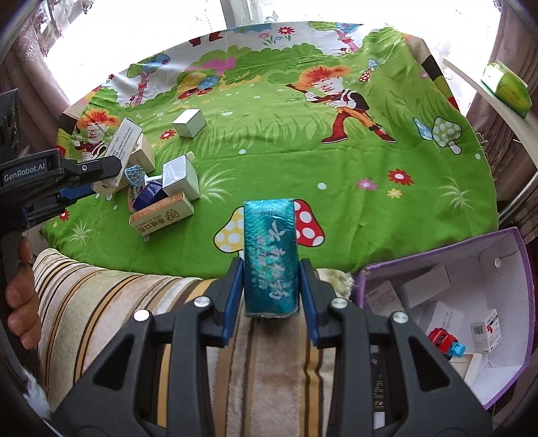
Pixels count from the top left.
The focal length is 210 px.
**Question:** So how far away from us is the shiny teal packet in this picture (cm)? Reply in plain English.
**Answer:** The camera sees the shiny teal packet at a depth of 11.1 cm.

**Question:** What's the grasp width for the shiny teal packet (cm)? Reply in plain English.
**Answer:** To grasp the shiny teal packet, the gripper must open about 3.0 cm.

